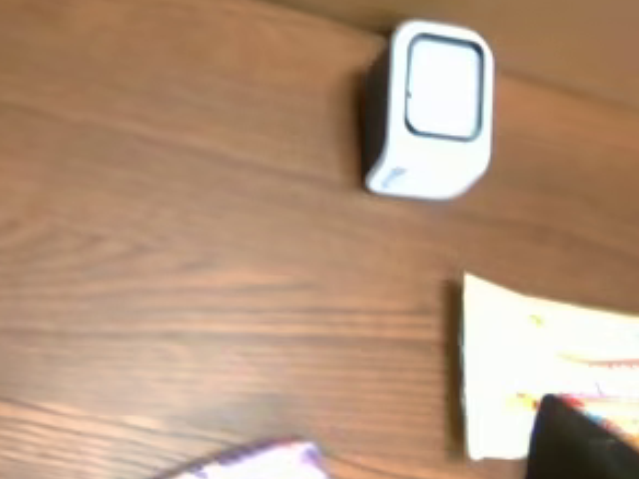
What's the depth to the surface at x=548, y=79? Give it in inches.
29
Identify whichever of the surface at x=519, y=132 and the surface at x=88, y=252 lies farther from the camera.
surface at x=519, y=132
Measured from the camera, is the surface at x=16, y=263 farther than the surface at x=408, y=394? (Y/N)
N
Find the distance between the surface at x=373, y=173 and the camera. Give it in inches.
23
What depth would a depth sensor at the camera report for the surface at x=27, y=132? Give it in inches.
20
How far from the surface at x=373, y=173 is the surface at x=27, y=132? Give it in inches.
11
